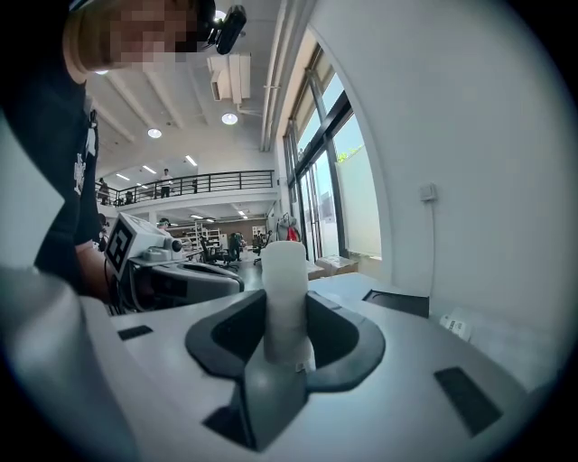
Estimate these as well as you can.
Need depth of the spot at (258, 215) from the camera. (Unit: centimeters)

roughly 547.8 cm

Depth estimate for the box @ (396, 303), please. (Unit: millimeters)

roughly 379 mm

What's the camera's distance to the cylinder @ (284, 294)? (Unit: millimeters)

roughly 94 mm

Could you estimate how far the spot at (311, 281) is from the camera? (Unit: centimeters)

roughly 92.4 cm

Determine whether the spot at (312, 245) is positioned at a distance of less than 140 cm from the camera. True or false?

false

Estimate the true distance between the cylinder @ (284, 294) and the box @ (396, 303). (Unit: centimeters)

roughly 54.1 cm

